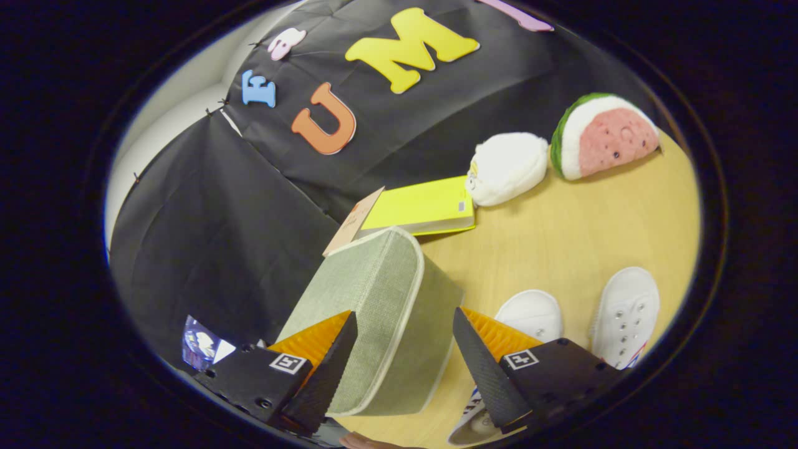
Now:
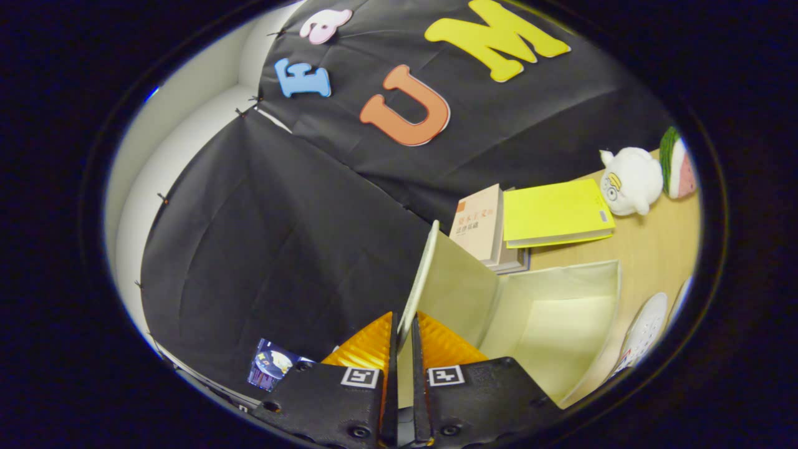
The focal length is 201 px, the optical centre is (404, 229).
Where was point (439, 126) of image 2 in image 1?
[347, 136]
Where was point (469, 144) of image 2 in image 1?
[370, 152]
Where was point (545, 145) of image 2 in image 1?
[440, 149]
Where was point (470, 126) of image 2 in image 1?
[371, 135]
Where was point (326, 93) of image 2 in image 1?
[272, 105]
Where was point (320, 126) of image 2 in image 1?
[264, 134]
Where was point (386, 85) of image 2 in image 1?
[313, 100]
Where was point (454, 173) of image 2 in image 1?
[359, 179]
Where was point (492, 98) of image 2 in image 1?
[390, 108]
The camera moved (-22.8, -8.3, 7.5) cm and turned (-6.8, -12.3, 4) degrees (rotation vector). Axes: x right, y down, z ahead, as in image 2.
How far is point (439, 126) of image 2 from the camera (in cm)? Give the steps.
Same point in image 1: (347, 136)
Lens distortion: too large to triangulate
Depth ≈ 59.2 cm
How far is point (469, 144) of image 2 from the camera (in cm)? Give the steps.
Same point in image 1: (370, 152)
Lens distortion: too large to triangulate
Depth ≈ 60.3 cm
